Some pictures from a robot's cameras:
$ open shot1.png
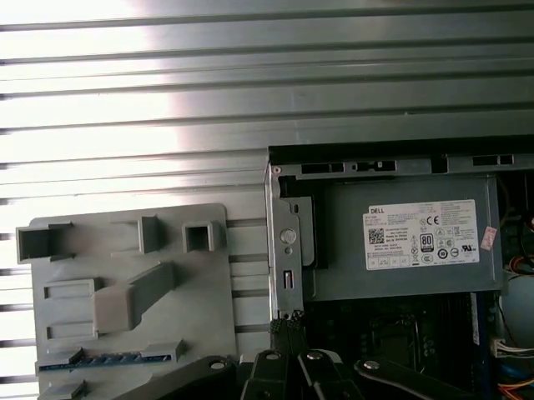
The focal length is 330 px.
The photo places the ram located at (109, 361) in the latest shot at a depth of 345 mm.
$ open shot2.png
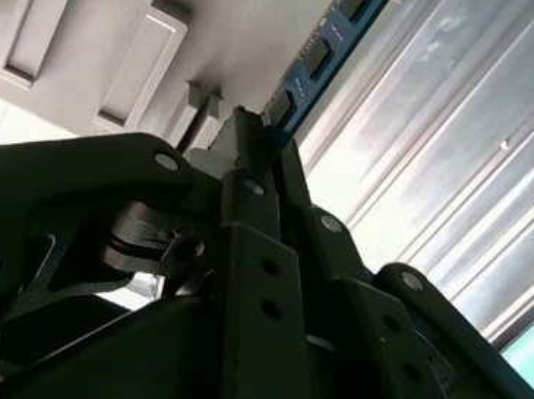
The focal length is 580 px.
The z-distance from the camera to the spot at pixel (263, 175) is 135 mm.
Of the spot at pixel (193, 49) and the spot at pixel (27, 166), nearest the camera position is the spot at pixel (27, 166).
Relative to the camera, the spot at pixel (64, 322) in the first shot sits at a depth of 358 mm.
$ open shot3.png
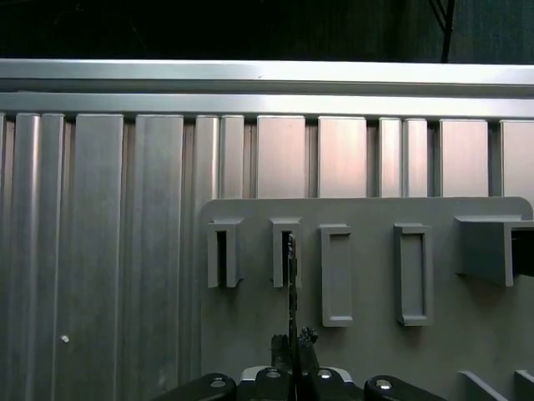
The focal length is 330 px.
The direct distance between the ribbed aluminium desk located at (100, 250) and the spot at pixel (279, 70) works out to 162 mm.
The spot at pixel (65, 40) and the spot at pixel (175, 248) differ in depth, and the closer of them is the spot at pixel (175, 248).
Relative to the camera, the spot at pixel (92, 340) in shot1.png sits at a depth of 359 mm.
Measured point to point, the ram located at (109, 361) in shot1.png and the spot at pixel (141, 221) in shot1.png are 155 mm apart.
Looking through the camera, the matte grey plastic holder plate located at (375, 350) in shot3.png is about 202 mm away.
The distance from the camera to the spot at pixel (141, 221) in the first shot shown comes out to 329 mm.
